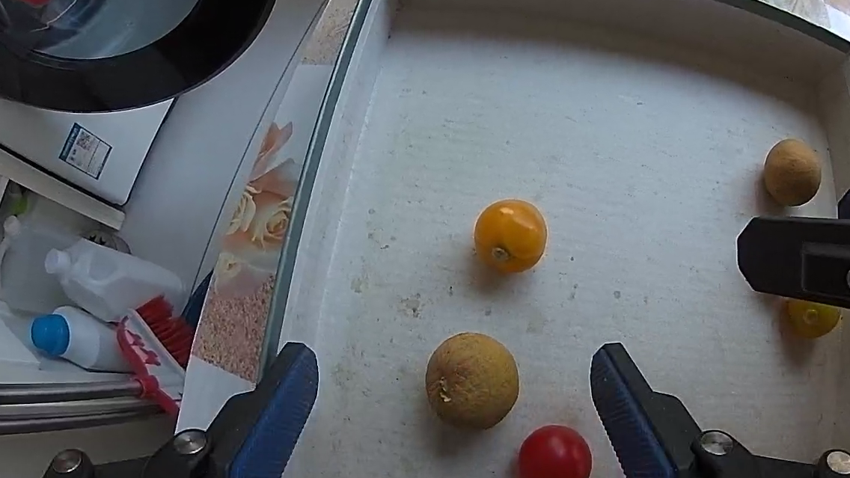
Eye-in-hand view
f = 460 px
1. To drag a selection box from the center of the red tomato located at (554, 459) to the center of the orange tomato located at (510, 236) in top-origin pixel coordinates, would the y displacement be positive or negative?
Negative
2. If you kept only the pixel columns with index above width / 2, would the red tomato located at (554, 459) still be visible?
Yes
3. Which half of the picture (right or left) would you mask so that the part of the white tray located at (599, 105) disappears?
Right
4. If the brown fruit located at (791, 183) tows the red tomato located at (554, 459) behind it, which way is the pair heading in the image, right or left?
Right
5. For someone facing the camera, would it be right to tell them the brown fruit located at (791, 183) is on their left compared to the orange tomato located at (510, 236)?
Yes
